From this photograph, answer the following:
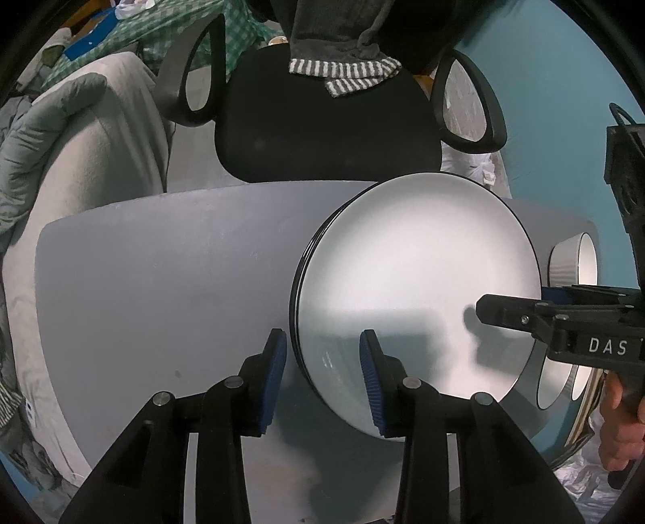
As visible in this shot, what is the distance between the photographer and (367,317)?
144mm

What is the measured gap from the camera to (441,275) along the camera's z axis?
15.1 centimetres

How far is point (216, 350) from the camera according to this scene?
162 millimetres

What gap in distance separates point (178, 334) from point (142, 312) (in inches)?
1.40

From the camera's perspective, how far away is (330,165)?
1.350 ft

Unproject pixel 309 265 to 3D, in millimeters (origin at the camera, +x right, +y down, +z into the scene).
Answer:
(-7, -3, 128)

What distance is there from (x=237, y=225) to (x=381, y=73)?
502mm

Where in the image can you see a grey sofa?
[81, 141]

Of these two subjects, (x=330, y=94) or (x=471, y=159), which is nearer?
(x=330, y=94)

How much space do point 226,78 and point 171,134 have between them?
0.575 metres

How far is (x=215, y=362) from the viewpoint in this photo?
0.530 feet

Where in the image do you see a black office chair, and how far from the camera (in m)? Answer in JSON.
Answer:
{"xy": [331, 121], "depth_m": 0.410}

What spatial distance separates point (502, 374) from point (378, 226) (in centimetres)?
14.6

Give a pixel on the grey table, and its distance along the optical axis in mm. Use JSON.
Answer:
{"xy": [161, 282], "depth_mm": 155}

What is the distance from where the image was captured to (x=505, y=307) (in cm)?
11.2

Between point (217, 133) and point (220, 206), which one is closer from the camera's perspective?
point (220, 206)

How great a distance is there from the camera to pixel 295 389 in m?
0.171

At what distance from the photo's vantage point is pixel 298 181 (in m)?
0.173

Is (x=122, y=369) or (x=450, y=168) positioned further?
(x=450, y=168)

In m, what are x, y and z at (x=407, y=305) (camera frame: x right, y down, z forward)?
(0.054, 0.022, 0.150)
